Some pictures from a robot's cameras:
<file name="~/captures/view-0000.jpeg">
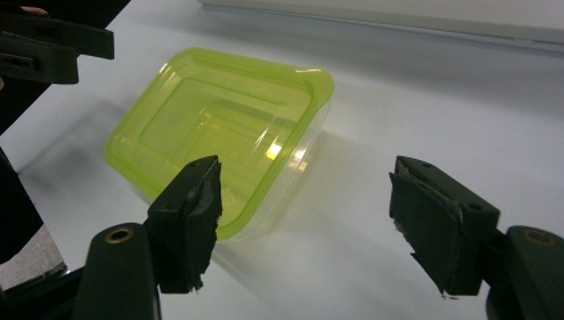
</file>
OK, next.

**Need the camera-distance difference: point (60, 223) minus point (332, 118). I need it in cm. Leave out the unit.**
6.6

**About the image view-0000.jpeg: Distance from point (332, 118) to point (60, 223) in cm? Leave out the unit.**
27.2

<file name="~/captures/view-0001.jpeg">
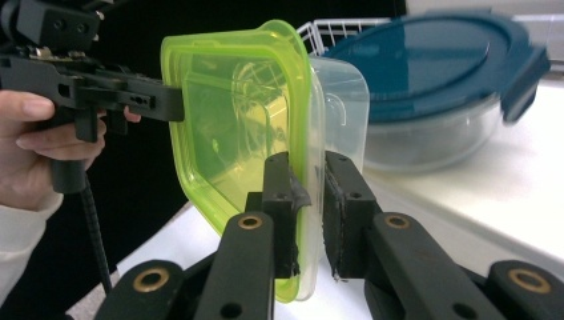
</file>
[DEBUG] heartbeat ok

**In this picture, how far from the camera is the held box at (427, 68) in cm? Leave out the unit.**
20.0

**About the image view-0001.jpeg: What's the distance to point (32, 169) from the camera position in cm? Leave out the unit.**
24.0

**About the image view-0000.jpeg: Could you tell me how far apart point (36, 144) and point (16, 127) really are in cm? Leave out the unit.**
8.4

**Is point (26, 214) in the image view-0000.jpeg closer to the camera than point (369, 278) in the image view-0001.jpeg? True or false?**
False.

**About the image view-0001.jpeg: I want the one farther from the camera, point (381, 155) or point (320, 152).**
point (381, 155)

